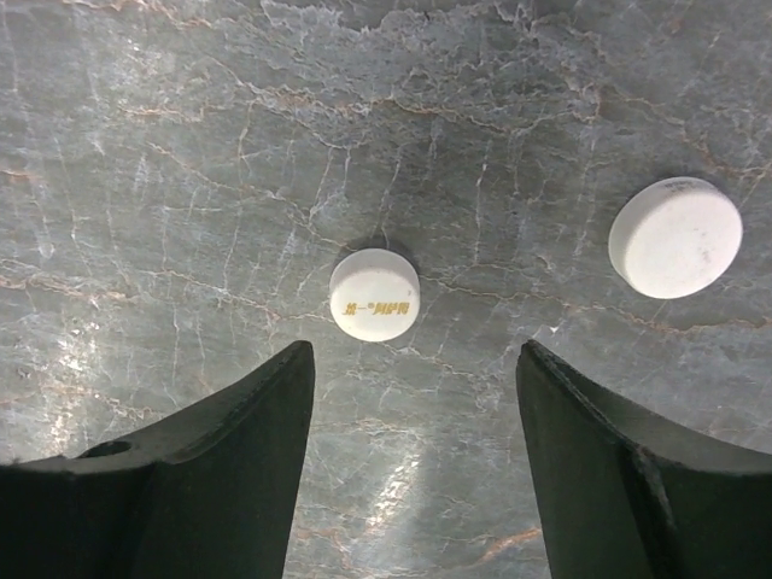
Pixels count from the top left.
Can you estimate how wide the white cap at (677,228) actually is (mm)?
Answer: I'd estimate 38 millimeters.
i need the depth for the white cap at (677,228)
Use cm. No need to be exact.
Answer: The depth is 16 centimeters.
